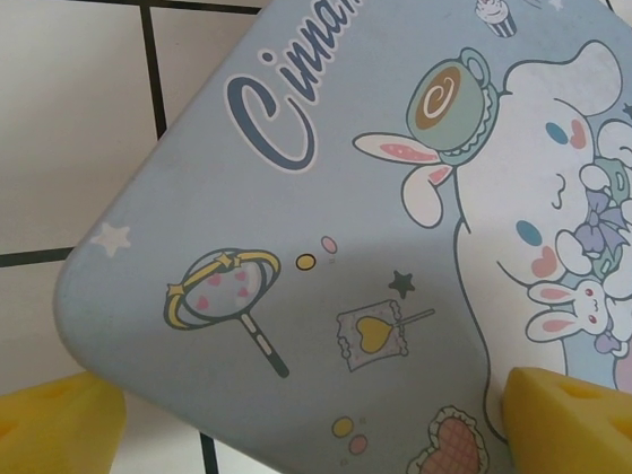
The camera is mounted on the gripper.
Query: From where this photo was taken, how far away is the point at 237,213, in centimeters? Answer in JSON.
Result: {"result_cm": 8.1}
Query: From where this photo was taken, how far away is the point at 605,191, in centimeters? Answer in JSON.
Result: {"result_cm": 12.3}
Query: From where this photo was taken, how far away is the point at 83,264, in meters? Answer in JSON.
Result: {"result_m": 0.071}
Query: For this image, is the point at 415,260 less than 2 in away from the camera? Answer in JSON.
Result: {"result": false}
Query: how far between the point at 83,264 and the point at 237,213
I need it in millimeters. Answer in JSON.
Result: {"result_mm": 27}
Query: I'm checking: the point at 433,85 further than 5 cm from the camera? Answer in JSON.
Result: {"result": true}
